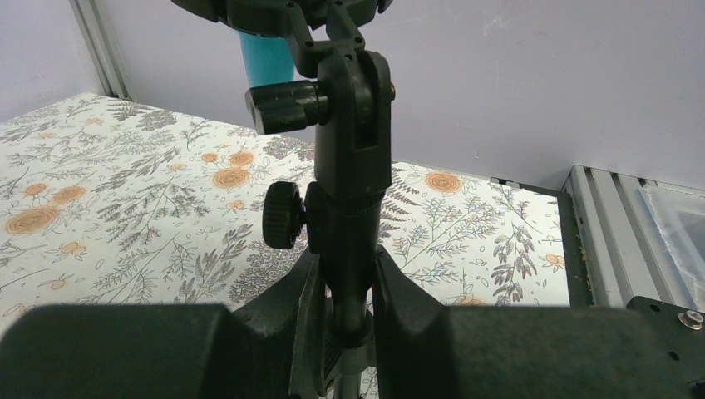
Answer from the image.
| pixel <297, 35> depth value | 10 cm. |
| pixel <493, 46> depth value | 40 cm. |
| pixel <170, 231> depth value | 33 cm. |
| pixel <89, 153> depth value | 43 cm. |
| pixel <601, 125> depth value | 41 cm. |
| pixel <597, 251> depth value | 33 cm. |
| pixel <366, 82> z distance from camera | 9 cm. |
| pixel <493, 46> / pixel <297, 35> distance | 38 cm. |
